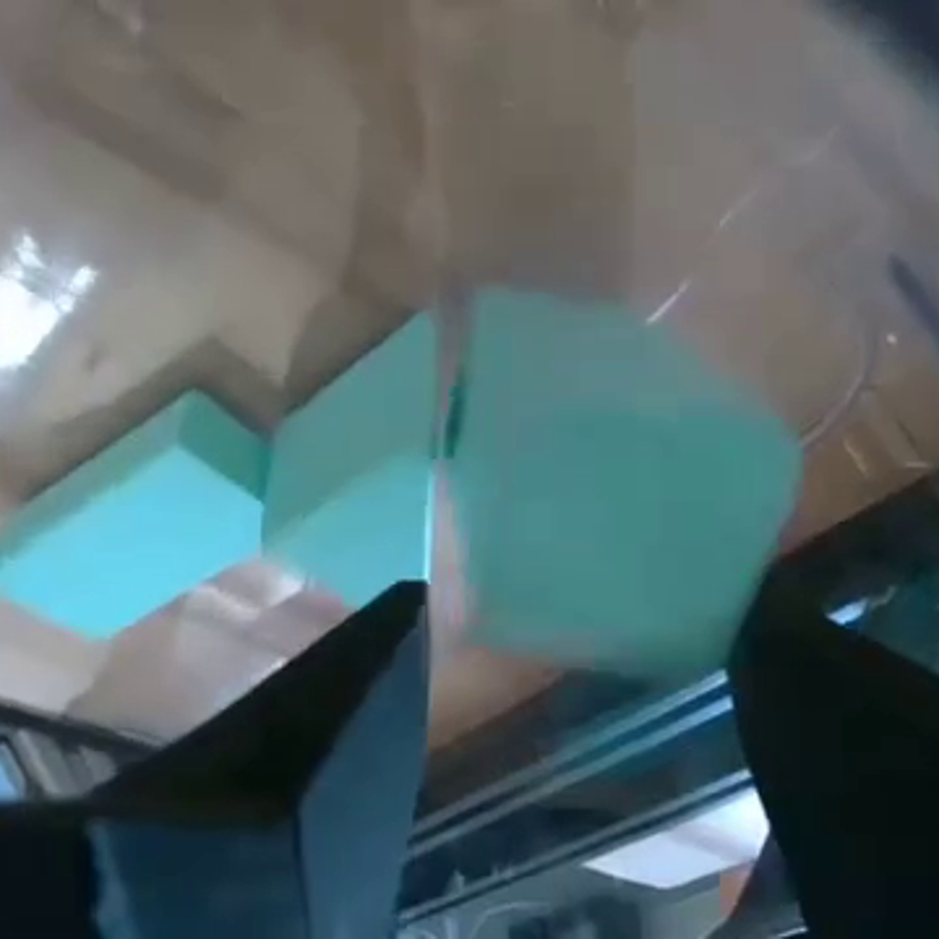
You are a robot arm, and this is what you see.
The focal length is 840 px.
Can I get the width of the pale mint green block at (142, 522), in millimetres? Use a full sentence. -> The pale mint green block at (142, 522) is approximately 33 millimetres in width.
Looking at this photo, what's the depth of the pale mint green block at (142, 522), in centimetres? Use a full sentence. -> The distance between the lens and the pale mint green block at (142, 522) is 16.2 centimetres.
